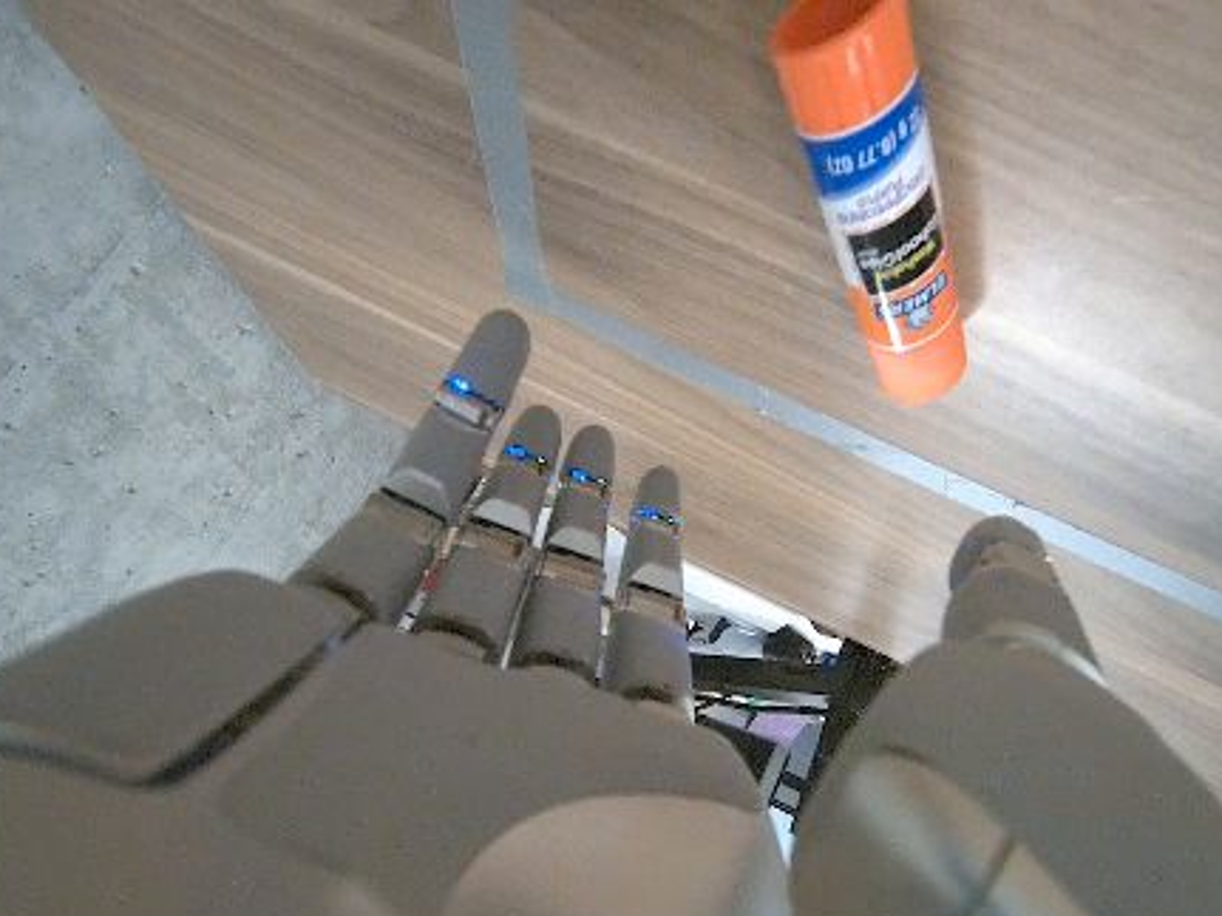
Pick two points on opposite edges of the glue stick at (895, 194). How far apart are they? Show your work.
Real span ≈ 2.6 cm
Opposite edges: (821, 209), (938, 187)
Span in pixels = sqrt((938 - 821)^2 + (209 - 187)^2) = 119 px
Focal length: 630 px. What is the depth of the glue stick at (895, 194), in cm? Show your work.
Distance from the camera = focal length * real span / span in pixels = 630 * 2.6 / 119 = 13.8 cm
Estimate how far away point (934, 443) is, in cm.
24.9
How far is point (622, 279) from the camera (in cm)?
24.1
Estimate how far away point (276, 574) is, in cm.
59.3
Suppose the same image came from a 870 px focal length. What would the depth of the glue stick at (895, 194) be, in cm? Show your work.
Distance from the camera = focal length * real span / span in pixels = 870 * 2.6 / 119 = 19.0 cm
